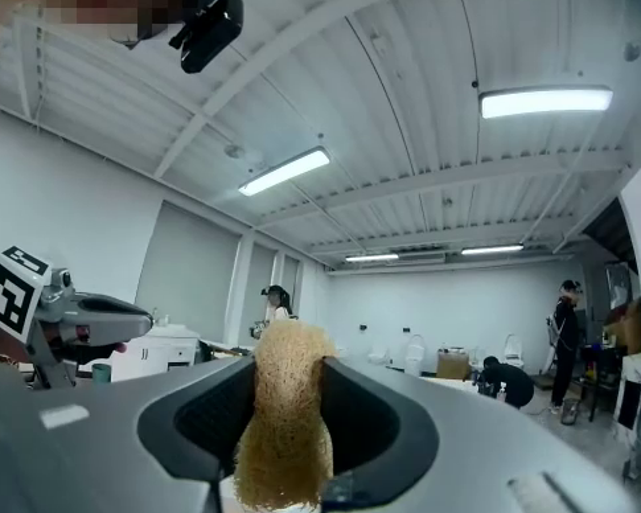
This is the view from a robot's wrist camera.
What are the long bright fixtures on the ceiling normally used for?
They are used to light the room.
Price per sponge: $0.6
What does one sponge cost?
One sponge costs $0.6.
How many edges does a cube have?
A cube has 12 edges.
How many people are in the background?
Three people are visible in the background.
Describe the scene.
A gripper holds a rough, tan fibrous object in a large white room with a ribbed ceiling. People are working in the background, and another gripper-like device with a black-and-white marker is on the left.
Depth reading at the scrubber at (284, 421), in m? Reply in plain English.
I'd estimate 0.09 metres.
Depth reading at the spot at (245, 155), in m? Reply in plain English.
I'd say 1.56 metres.
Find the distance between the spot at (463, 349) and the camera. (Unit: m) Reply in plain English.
Estimated at 3.47 metres.
